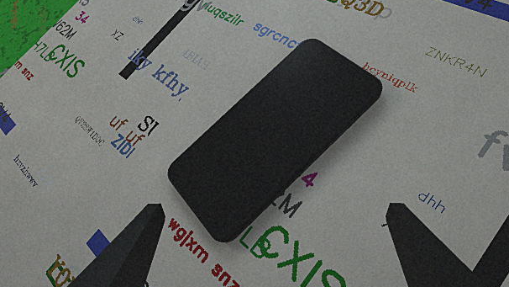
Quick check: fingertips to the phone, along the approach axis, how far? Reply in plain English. For the fingertips to be even with the phone, the arm must advance 8.2 cm.
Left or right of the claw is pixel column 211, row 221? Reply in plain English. To reach pixel column 211, row 221, the hand has to go left.
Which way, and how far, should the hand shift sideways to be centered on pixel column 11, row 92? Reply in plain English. Lining my fingers up with pixel column 11, row 92 takes a sideways move of 28.3 cm to the left.
